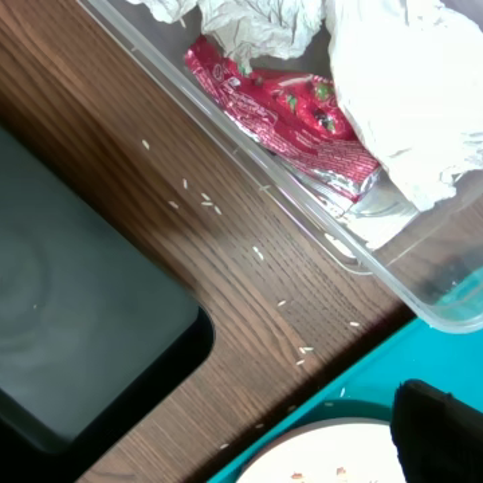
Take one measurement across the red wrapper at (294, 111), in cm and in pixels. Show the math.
Physical span ≈ 12.0 cm
Endpoints: (194, 45), (379, 168)
Span in pixels = √((379 − 194)² + (168 − 45)²) = 222 px
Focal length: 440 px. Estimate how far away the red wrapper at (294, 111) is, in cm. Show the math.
Depth = focal length × physical span ÷ span in pixels = 440 × 12.0 ÷ 222 = 23.8 cm
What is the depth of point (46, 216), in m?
0.284
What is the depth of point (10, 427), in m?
0.317
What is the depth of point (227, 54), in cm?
22.8
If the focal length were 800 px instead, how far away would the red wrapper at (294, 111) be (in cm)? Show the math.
Depth = focal length × physical span ÷ span in pixels = 800 × 12.0 ÷ 222 = 43.2 cm
